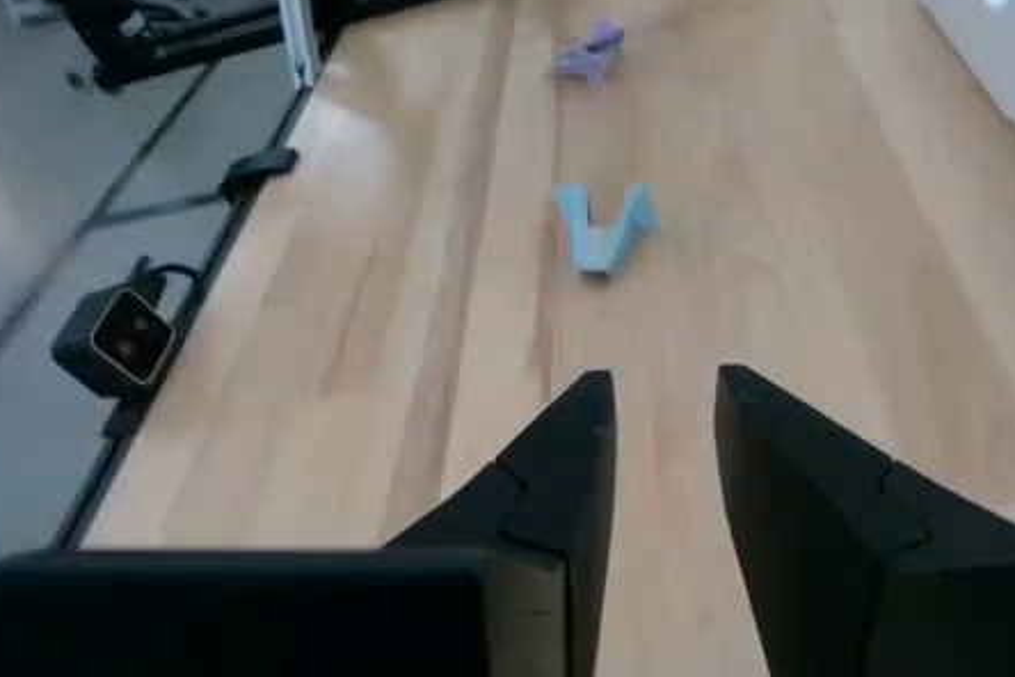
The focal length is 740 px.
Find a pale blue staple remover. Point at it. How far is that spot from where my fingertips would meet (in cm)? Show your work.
Where the fingertips would meet: at (661, 393), depth ~ 10.9 cm
Pale blue staple remover: at (604, 236), depth ~ 38.1 cm
Ahead = object depth - fingertip depth = 38.1 - 10.9 = 27.2 cm
Right of the fingertips ~ -0.3 cm
Down from the fingertips ~ -3.5 cm
Straight-line distance = sqrt(ahead**2 + right**2 + down**2) = sqrt(27.2**2 + (-0.3)**2 + (-3.5)**2) = 27.4 cm
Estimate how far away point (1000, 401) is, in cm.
28.0
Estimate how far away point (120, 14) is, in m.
0.717
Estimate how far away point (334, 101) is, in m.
0.610
